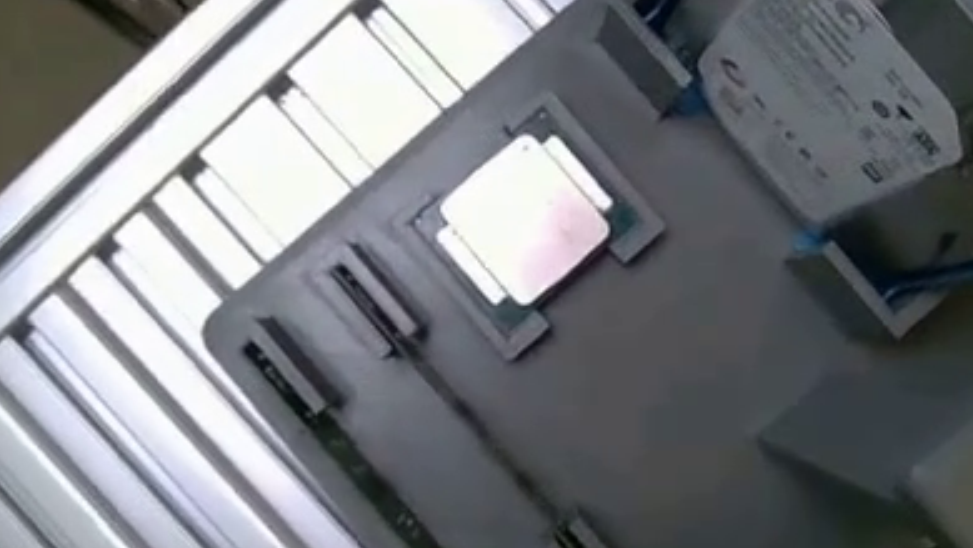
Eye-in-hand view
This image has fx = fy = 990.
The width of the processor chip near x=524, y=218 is 5 centimetres.
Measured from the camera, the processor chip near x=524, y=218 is 30 centimetres away.
